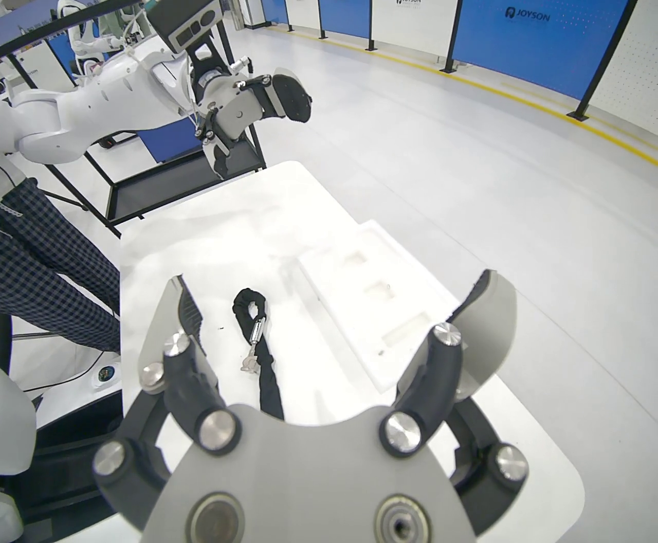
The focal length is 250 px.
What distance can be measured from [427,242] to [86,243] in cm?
147.8

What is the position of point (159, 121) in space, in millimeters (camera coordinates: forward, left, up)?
(409, 280, 240)

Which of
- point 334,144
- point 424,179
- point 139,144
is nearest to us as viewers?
point 424,179

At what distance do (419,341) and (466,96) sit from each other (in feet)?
8.703

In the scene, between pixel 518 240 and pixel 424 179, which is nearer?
pixel 518 240

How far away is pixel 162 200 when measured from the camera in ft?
3.526

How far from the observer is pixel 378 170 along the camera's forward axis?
67.14 inches

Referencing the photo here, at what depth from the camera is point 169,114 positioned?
400 millimetres

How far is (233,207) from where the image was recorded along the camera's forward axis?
70.5cm

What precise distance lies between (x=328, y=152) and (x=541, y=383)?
184.8cm

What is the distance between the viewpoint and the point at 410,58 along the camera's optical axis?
2.687 m

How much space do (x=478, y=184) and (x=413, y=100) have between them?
125.2 cm

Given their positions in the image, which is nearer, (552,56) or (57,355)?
(57,355)

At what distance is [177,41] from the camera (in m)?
0.223

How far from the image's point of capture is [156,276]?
588 millimetres

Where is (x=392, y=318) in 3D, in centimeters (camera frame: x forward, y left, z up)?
(43.4, -12.5, -10.3)

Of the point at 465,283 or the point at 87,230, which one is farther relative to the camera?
the point at 87,230

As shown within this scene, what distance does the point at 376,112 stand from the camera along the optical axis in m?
2.177

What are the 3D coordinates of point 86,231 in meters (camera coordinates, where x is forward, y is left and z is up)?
(1.654, 1.661, 0.208)

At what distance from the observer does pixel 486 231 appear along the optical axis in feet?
4.260

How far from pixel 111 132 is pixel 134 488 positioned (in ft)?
1.837

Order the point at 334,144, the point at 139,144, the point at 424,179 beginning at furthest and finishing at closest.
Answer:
the point at 139,144, the point at 334,144, the point at 424,179

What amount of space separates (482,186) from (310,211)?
137.6cm
